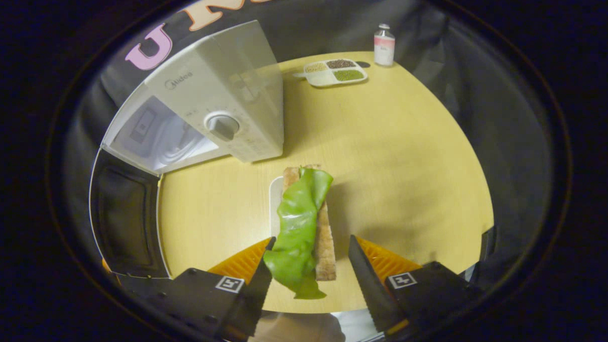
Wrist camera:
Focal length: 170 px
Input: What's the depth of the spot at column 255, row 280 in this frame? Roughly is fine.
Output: About 7 cm.
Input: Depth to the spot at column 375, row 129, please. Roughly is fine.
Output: About 27 cm.
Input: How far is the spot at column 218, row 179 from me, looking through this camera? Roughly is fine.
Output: About 30 cm.
